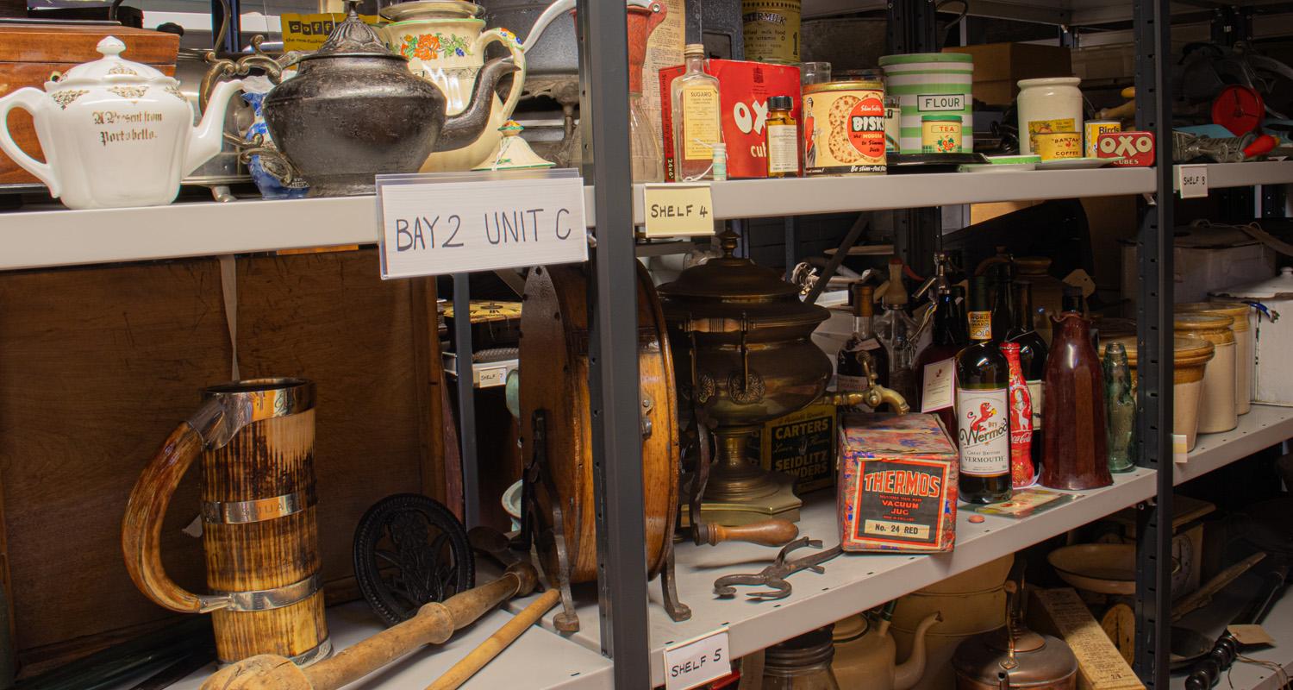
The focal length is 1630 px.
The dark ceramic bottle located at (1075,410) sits 2.23 m from the camera.
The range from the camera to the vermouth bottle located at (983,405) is 2.17 m.
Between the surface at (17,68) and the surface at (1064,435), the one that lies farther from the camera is the surface at (1064,435).
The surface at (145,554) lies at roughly 1.63 m from the camera.
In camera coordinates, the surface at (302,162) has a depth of 1.58 m.
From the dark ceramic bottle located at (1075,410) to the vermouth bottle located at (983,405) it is 0.16 m.
